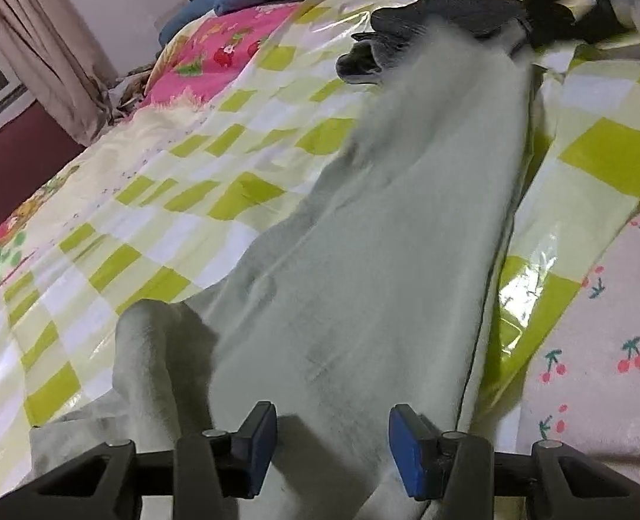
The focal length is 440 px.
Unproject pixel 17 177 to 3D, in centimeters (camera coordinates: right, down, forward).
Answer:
(-144.6, -43.9, 173.1)

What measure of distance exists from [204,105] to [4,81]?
1952mm

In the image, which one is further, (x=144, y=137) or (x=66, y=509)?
(x=144, y=137)

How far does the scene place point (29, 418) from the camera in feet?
0.86

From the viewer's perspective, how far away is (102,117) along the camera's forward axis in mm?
1908

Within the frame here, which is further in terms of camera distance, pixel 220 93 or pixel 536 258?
pixel 220 93

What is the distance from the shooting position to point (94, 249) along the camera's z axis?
0.47m

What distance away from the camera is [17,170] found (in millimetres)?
1728

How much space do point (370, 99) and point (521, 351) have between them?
13.36 inches

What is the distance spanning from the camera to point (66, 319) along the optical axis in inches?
14.36

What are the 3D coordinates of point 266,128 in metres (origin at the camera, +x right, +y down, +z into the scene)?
(-0.066, -0.161, 0.522)

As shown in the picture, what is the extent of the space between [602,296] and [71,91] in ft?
7.40

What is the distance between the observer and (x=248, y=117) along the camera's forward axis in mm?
595

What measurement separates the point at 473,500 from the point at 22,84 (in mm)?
2493

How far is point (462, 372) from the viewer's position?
0.497 ft

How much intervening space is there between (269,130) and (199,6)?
2.940ft

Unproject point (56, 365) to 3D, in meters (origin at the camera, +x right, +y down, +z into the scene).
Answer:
(-0.217, 0.080, 0.308)

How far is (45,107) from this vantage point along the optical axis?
1735mm

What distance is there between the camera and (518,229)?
18.5 centimetres

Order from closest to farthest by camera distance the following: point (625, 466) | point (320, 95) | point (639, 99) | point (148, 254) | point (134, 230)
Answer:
point (625, 466) → point (639, 99) → point (148, 254) → point (134, 230) → point (320, 95)

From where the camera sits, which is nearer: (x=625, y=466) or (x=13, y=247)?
(x=625, y=466)

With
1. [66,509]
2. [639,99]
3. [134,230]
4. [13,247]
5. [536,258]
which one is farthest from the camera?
[13,247]

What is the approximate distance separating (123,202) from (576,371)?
1.953 feet
